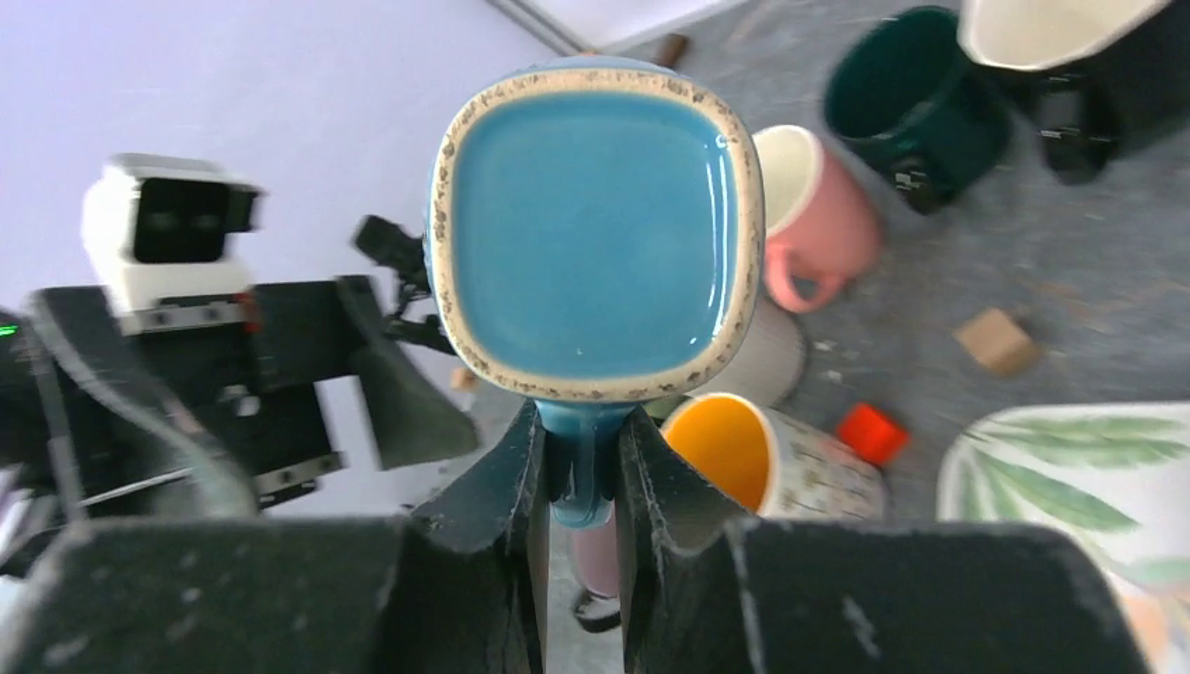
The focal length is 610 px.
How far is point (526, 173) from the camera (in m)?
0.091
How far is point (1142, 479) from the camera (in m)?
0.276
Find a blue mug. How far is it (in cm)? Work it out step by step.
Location: (597, 207)
Opposite edges: (505, 79), (689, 388)
Size in pixels = sqrt((689 - 505)^2 + (388 - 79)^2) = 360 px
True size ≈ 5.5 cm
Depth = focal length * true size / size in pixels = 610 * 5.5 / 360 = 9.3 cm
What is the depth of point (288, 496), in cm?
27.1
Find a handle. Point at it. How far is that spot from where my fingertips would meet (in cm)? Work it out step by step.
Where the fingertips would meet: pixel (585, 407), depth ≈ 15.0 cm
Handle: pixel (1072, 111), depth ≈ 26.1 cm
Forward = object depth - fingertip depth = 26.1 - 15.0 = 11.1 cm
Right of the fingertips ≈ 21.0 cm
Down from the fingertips ≈ -11.5 cm
Straight-line distance = sqrt(forward^2 + right^2 + down^2) = sqrt(11.1^2 + 21.0^2 + (-11.5)^2) = 26.4 cm
